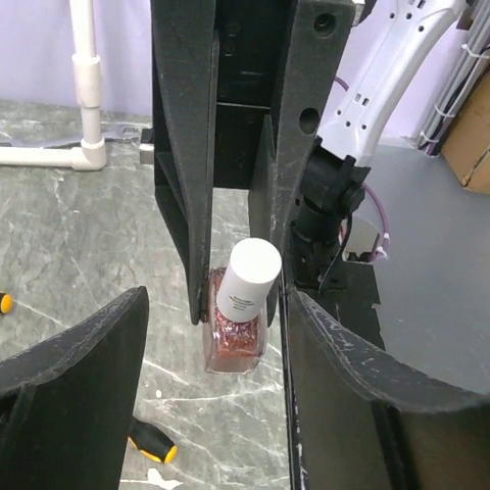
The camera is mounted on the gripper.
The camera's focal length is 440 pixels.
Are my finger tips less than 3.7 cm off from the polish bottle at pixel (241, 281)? yes
